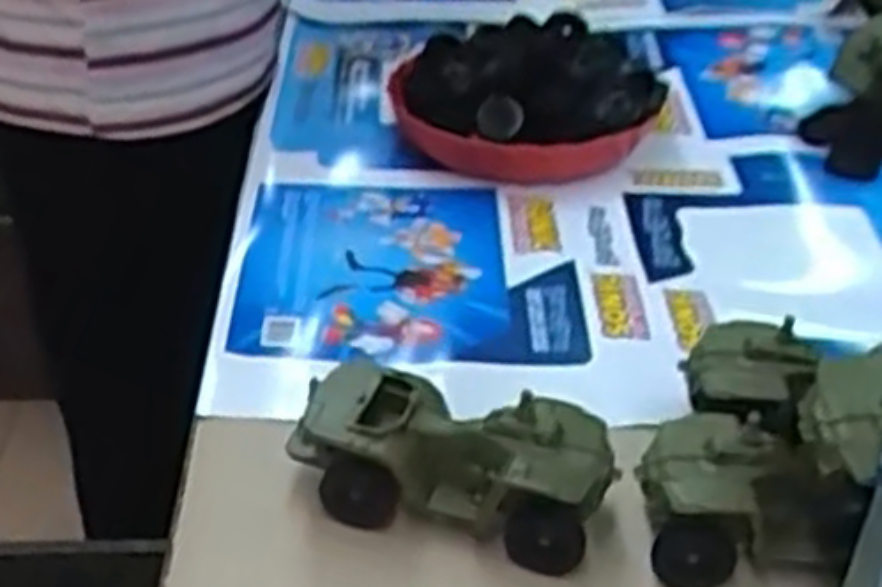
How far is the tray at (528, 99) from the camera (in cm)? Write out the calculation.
Edges: (391, 112), (669, 88)
True size: about 25.1 cm
Size in the image = sqrt((669 - 391)^2 + (112 - 88)^2) = 279 px
Focal length: about 1200 px
Distance from the camera = focal length * true size / size in the image = 1200 * 25.1 / 279 = 108.0 cm
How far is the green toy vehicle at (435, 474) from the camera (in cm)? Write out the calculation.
Edges: (297, 425), (604, 499)
True size: about 18.5 cm
Size in the image = sqrt((604 - 297)^2 + (499 - 425)^2) = 316 px
Distance from the camera = focal length * true size / size in the image = 1200 * 18.5 / 316 = 70.3 cm
